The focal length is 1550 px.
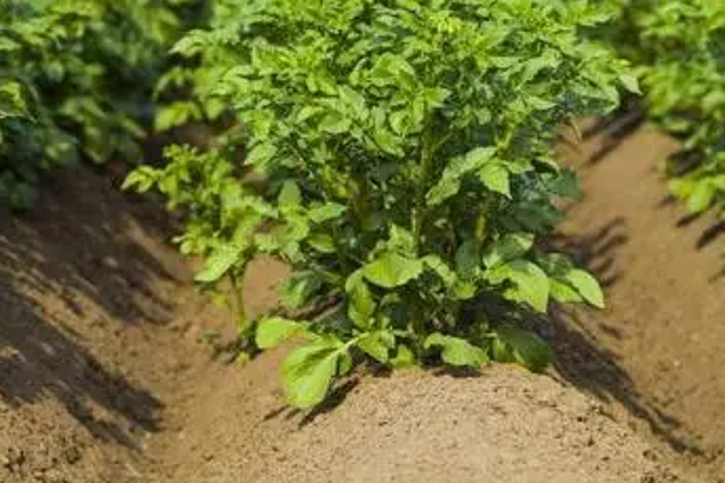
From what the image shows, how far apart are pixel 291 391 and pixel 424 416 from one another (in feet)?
1.81

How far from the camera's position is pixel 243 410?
6.03m

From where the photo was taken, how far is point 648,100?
8.81 metres

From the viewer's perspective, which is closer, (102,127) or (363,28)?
(363,28)

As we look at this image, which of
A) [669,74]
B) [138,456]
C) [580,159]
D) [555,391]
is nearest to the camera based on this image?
[555,391]

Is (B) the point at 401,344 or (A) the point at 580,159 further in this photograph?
(A) the point at 580,159

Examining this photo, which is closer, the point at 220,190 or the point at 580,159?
the point at 220,190

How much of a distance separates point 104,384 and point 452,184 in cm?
218

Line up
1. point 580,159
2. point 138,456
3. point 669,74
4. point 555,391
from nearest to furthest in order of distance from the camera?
point 555,391, point 138,456, point 669,74, point 580,159

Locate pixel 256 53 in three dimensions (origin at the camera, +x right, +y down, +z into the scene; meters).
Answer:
(-0.36, -0.64, 5.29)

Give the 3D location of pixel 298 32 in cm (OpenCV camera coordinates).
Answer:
(-24, -77, 573)

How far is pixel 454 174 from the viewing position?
16.3 feet

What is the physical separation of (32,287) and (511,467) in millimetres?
3072

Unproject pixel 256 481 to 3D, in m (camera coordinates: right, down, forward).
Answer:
(-0.35, 0.80, 5.22)

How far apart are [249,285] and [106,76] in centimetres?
181

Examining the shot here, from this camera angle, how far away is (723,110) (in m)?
7.36

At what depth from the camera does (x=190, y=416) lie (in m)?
6.47

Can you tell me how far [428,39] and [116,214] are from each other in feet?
12.2

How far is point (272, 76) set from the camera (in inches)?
207

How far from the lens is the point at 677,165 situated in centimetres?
834

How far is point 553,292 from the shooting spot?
510 cm

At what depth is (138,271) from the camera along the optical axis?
786cm

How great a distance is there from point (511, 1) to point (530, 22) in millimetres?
113
